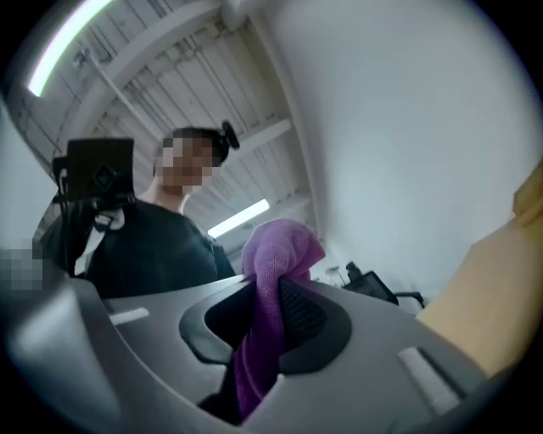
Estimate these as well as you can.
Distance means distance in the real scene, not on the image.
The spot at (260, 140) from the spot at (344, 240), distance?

2.17 m.

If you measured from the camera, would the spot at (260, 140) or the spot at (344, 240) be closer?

The spot at (260, 140).

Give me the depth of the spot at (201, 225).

2.47 m.

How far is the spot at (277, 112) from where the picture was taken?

1.42 m.

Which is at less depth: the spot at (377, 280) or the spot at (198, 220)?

The spot at (377, 280).

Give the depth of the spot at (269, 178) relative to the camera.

2.20 m.

